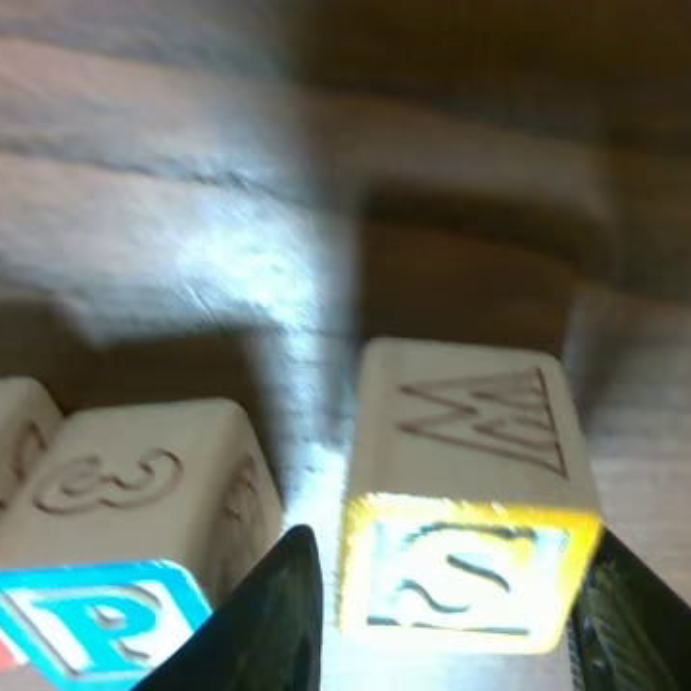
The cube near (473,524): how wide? 2.9 centimetres
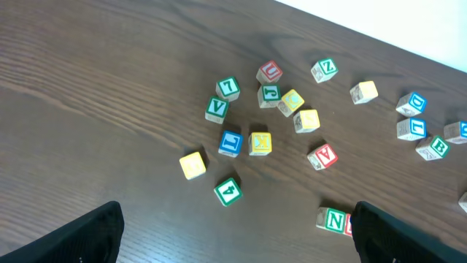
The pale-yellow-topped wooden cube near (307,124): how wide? 3.8 centimetres
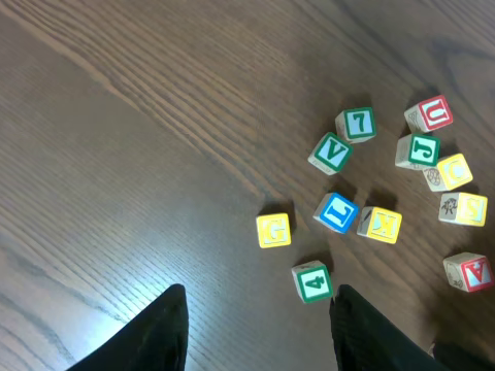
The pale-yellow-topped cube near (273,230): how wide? 3.2 centimetres
